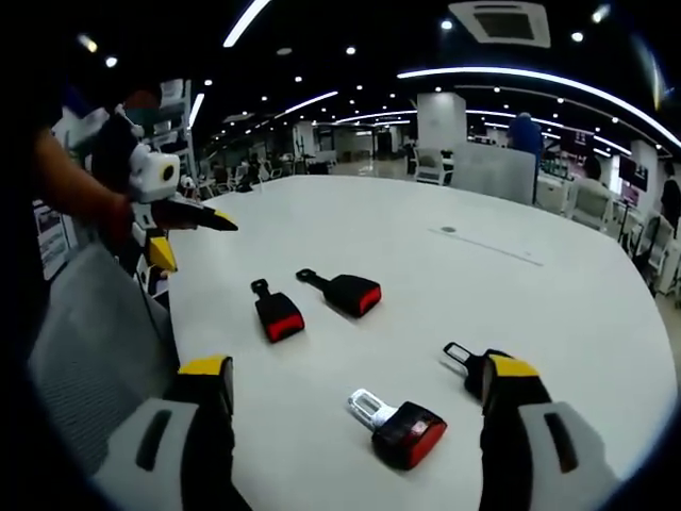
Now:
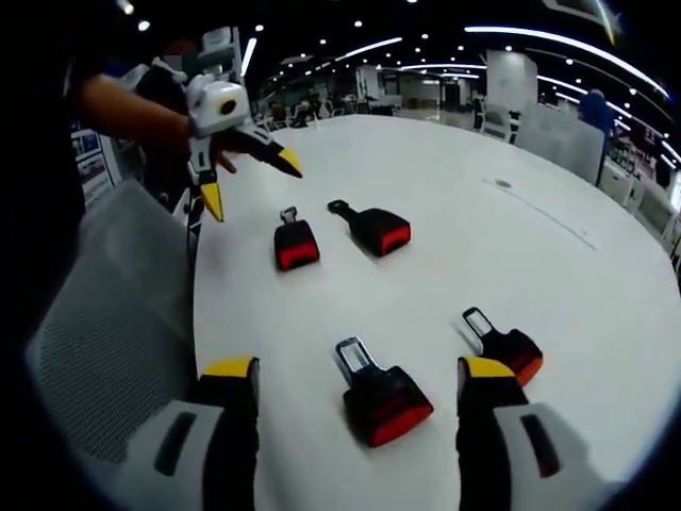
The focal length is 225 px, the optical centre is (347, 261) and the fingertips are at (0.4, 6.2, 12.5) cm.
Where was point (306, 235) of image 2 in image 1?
[290, 307]
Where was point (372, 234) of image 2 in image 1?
[348, 299]
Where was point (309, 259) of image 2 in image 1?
[296, 328]
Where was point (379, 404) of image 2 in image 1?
[404, 432]
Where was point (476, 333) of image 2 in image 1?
[459, 362]
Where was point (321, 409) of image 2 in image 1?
[354, 454]
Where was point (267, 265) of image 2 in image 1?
[257, 340]
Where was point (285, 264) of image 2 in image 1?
[275, 336]
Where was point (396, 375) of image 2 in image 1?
[409, 407]
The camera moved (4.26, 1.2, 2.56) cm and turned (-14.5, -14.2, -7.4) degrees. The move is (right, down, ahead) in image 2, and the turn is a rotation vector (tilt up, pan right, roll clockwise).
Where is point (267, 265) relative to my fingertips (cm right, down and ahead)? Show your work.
Same point in image 1: (257, 340)
Lens distortion: too large to triangulate
Estimated depth ≈ 26.9 cm
Right of the camera ≈ -10.0 cm
Down from the camera ≈ 0.6 cm
From the fingertips = (right, down, depth) - fingertips = (-10.0, 0.6, 26.9) - (0.4, 6.2, 12.5) = (-10.4, -5.6, 14.4) cm
Between the fingers? no
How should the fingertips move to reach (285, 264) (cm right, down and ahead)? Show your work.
Same point in image 1: (275, 336)
Lens distortion: too large to triangulate
Estimated depth ≈ 24.9 cm
Right of the camera ≈ -7.0 cm
Down from the camera ≈ 0.4 cm
From the fingertips = (right, down, depth) - fingertips = (-7.0, 0.4, 24.9) - (0.4, 6.2, 12.5) = (-7.4, -5.8, 12.4) cm
Between the fingers? no
